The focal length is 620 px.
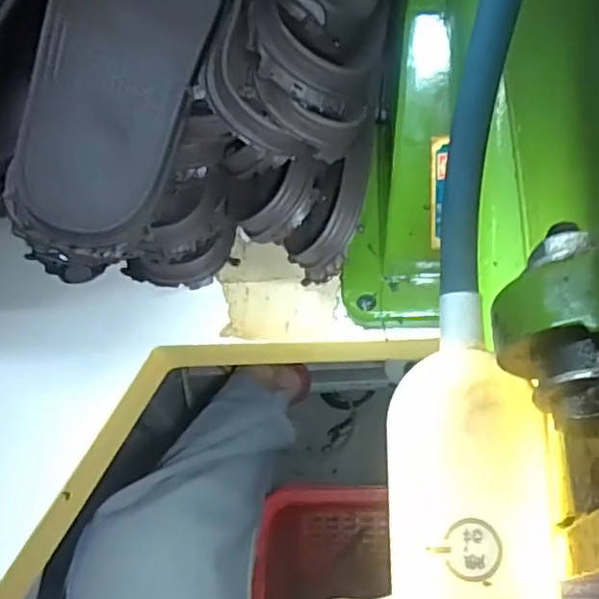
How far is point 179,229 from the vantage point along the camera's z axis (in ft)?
1.479

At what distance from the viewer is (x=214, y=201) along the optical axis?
46.6 centimetres

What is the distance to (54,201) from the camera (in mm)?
367

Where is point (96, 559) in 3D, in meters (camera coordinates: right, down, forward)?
(-0.164, 0.216, 0.533)

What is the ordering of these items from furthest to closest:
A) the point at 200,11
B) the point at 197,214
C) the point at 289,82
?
the point at 197,214
the point at 200,11
the point at 289,82

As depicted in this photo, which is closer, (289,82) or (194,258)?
(289,82)

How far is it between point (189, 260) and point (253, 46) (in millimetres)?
159

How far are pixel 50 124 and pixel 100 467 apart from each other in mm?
227

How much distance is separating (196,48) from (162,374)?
0.227 metres

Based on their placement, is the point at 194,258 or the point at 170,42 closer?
the point at 170,42

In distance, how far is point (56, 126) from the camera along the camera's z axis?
0.372 metres

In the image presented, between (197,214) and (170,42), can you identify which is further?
(197,214)

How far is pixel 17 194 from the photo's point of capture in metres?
0.371

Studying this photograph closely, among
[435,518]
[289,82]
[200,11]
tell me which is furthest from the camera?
[200,11]

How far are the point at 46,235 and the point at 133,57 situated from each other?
0.117 m

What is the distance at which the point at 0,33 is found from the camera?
0.394m

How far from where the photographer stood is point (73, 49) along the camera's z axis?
382mm

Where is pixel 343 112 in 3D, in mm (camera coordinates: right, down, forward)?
(28, -112, 381)

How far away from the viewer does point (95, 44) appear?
1.266ft

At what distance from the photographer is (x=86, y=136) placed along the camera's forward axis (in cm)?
37.4

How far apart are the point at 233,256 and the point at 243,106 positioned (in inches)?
5.46

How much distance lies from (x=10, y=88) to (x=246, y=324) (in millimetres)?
207

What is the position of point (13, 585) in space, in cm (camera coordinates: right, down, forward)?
(-17.6, 18.0, 40.8)
